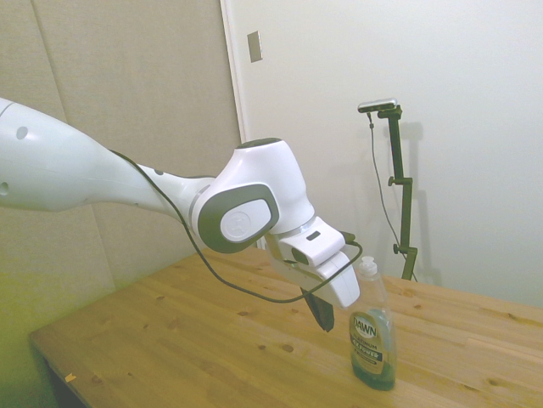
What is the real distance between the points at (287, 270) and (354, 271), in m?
0.140
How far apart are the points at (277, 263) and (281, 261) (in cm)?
2.1
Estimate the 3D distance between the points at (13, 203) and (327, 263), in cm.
36.7
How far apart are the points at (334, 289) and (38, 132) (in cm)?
38.6
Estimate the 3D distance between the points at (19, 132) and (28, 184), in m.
0.050
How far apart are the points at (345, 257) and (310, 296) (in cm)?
13.3
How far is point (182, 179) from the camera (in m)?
0.519
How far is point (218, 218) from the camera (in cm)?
41.2
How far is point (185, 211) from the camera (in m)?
0.489
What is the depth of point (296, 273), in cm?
54.3
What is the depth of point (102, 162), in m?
0.399
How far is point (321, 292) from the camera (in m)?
0.497
